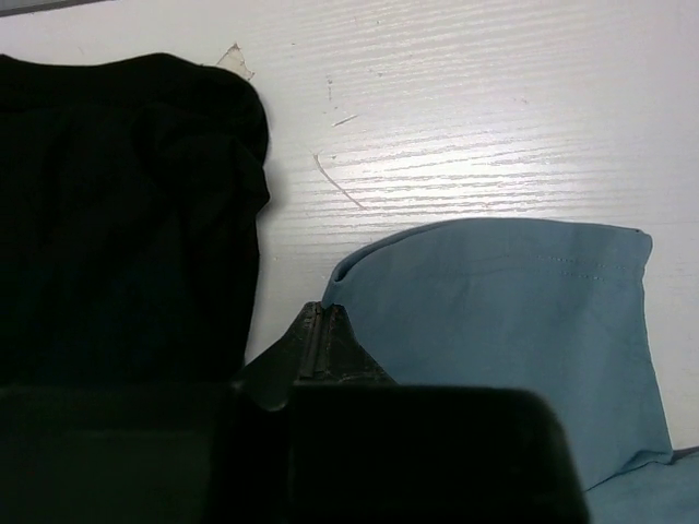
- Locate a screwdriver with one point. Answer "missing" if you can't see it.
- missing
- Estimate depth: the spot at (255, 62). Answer in a sentence.
- The range from the camera to the spot at (255, 62) is 0.229 metres.
- Point to a black t-shirt. Answer "missing" if you can't see it.
- (121, 219)
- From this vantage point, how far off is the spot at (604, 295)? Answer in a sentence.
- Relative to the camera, the spot at (604, 295) sits at a depth of 0.209 metres.
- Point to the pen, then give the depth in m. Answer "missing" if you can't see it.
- missing
